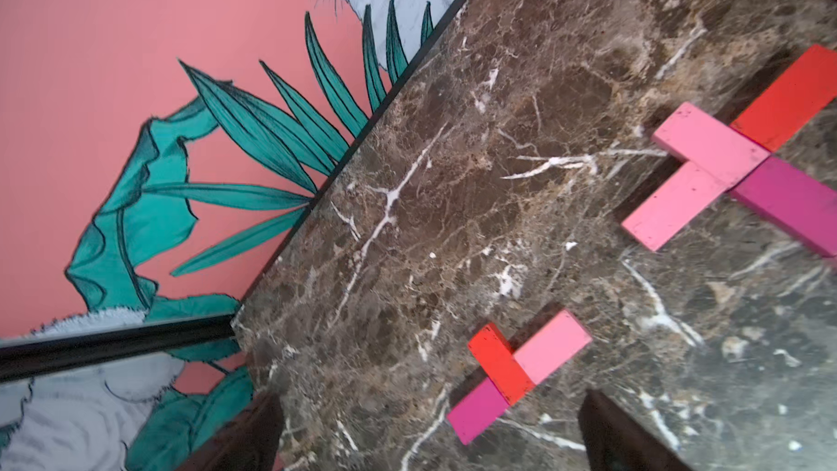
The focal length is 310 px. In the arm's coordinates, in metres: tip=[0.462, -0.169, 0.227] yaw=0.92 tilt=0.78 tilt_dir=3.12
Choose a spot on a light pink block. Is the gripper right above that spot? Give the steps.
Light pink block: pixel (554, 345)
Spot straight below the gripper: (545, 325)
Offset right in the image ≈ 0.007 m
Offset up in the image ≈ -0.015 m
Image right, in the arm's axes = (cos(yaw), sin(yaw)) = (cos(0.92), sin(0.92)) = (0.606, 0.796)
Image up, in the arm's axes = (-sin(yaw), cos(yaw)) = (-0.796, 0.606)
Move = offset right × image right + offset up × image up = 0.007 × (0.606, 0.796) + (-0.015) × (-0.796, 0.606) = (0.016, -0.004) m
Goal = tip + move = (0.462, -0.169) + (0.016, -0.004) = (0.478, -0.173) m
Length of the move = √(0.016² + (-0.004)²) = 0.016 m
Lined up (within 0.02 m)? 0.016 < 0.02, so yes
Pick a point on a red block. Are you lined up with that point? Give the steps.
Red block: pixel (489, 347)
Spot straight below the gripper: (545, 325)
Offset right in the image ≈ -0.050 m
Offset up in the image ≈ -0.022 m
Image right, in the arm's axes = (cos(yaw), sin(yaw)) = (cos(0.92), sin(0.92)) = (0.606, 0.796)
Image up, in the arm's axes = (-sin(yaw), cos(yaw)) = (-0.796, 0.606)
Move = offset right × image right + offset up × image up = -0.050 × (0.606, 0.796) + (-0.022) × (-0.796, 0.606) = (-0.013, -0.053) m
Goal = tip + move = (0.462, -0.169) + (-0.013, -0.053) = (0.449, -0.222) m
Length of the move = √((-0.013)² + (-0.053)²) = 0.055 m
Lined up (within 0.02 m)? 0.055 ≥ 0.02, so no
